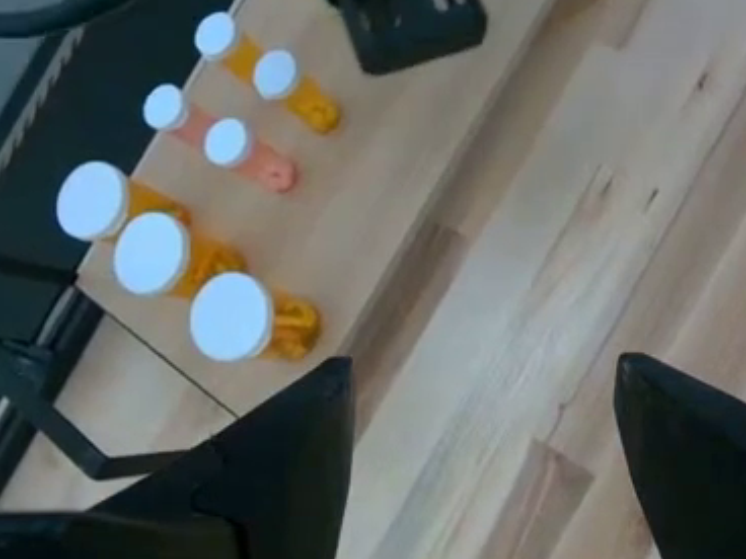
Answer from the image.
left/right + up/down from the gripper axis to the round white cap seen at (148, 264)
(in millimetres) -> Move the gripper 159 mm to the left and 61 mm down.
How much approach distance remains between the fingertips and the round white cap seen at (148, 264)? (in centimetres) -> 23.6 cm or so.
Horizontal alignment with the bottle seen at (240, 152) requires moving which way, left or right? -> Pretty sure it's left.
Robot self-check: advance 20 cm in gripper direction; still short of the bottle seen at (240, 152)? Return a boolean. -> True
